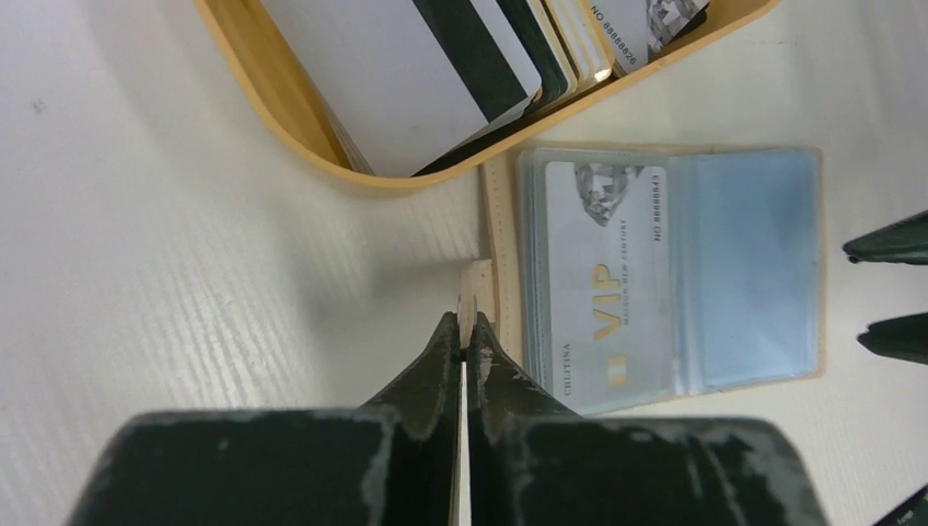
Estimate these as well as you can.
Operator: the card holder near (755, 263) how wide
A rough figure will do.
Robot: Somewhere near 10 centimetres.
